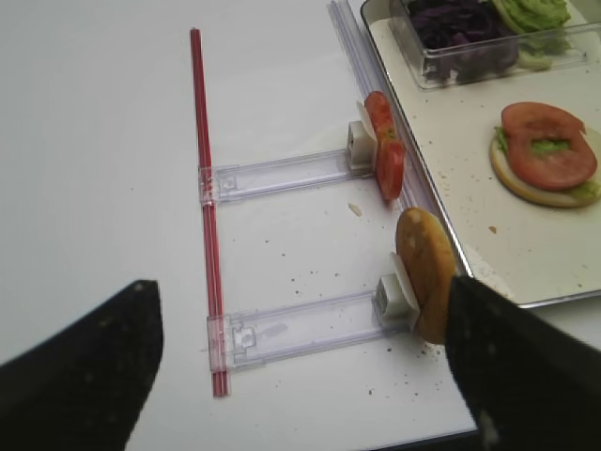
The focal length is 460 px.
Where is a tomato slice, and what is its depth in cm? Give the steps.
Location: (391, 155)
Edges: (387, 199), (392, 141)
Size in the image = √((392 − 387)² + (199 − 141)²) = 58 px
Real size ≈ 4.6 cm
Distance from the camera = focal length × real size / size in the image = 460 × 4.6 / 58 = 36.5 cm
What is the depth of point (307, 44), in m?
0.506
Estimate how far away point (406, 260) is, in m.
0.301
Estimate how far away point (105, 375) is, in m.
0.091
